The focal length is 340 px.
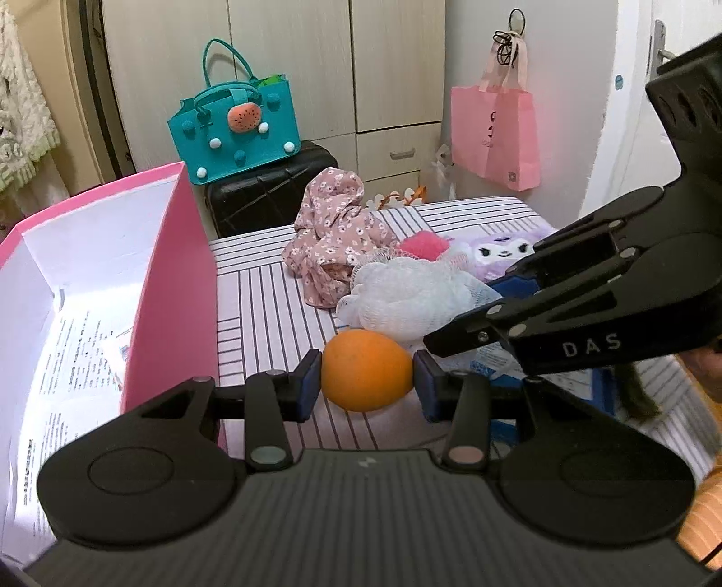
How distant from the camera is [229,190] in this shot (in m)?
0.765

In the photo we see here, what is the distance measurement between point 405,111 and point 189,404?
118.6 cm

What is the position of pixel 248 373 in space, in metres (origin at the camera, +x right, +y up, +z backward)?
(-0.082, -0.066, -0.220)

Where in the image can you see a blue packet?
[564,384]

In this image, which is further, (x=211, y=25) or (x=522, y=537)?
(x=211, y=25)

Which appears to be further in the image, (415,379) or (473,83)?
(473,83)

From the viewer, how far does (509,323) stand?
11.9 centimetres

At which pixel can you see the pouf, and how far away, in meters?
[406, 298], 0.165 meters

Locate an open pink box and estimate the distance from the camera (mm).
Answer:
(181, 289), 178 mm

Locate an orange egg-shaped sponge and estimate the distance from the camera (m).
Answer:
(366,368), 0.140 m

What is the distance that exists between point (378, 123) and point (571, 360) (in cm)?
112.6

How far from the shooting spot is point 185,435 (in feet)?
0.200

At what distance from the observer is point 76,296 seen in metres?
0.261

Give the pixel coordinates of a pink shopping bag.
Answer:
(497, 131)

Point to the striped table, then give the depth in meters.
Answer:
[262,307], 0.268 meters

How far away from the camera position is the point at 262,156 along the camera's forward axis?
30.84 inches

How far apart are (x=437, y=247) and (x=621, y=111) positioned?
2.236 ft

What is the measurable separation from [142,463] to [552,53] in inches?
37.22

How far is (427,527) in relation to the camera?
42 mm

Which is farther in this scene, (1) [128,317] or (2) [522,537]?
(1) [128,317]

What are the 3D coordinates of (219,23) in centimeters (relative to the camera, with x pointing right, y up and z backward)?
(-39.4, 69.2, -65.2)

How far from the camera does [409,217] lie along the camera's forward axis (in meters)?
0.368

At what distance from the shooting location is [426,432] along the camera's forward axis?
0.187 m
